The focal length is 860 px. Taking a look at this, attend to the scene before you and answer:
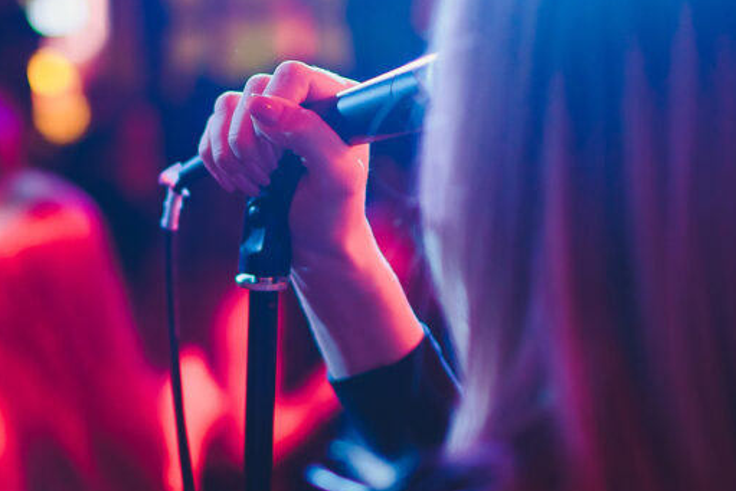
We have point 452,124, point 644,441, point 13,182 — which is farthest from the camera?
point 13,182

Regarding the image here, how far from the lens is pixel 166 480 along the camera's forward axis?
2.78 metres

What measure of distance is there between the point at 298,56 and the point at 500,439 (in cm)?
286

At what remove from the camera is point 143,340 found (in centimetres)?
286

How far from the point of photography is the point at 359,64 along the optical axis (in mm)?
3095

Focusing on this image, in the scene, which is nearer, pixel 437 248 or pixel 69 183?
pixel 437 248

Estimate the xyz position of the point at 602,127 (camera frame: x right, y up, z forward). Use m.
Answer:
(0.12, 0.06, 0.47)

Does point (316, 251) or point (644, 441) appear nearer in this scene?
point (644, 441)

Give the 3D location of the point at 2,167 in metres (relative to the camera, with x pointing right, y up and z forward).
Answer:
(-1.20, 0.26, 2.73)

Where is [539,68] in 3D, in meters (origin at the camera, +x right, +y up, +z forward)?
(0.09, 0.09, 0.48)

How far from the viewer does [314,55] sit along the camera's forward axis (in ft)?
10.5

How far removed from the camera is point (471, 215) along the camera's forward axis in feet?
1.60

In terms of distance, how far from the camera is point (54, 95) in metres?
2.88

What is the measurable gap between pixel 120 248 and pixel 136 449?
0.68 m

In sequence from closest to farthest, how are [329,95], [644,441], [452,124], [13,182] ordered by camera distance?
1. [644,441]
2. [452,124]
3. [329,95]
4. [13,182]

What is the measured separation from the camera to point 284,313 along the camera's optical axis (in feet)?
8.48

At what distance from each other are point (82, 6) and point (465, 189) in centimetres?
284

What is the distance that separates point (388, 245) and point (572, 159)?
71 centimetres

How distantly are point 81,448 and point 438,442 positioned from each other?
82.1 inches

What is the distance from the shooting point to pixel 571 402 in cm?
43

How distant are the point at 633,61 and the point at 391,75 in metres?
0.24

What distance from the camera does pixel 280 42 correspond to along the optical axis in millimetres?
3228

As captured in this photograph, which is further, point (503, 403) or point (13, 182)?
point (13, 182)
